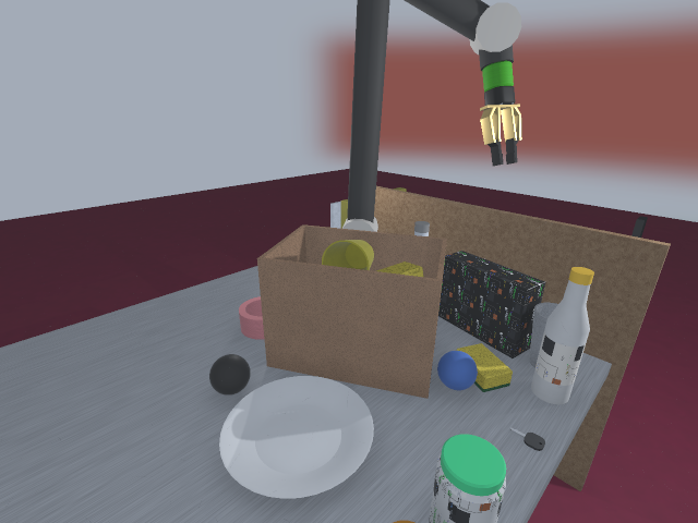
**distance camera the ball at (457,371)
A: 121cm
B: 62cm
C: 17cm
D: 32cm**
B: 62cm

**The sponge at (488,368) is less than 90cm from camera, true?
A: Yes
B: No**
A: Yes

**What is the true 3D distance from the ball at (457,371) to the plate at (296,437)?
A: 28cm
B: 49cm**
A: 28cm

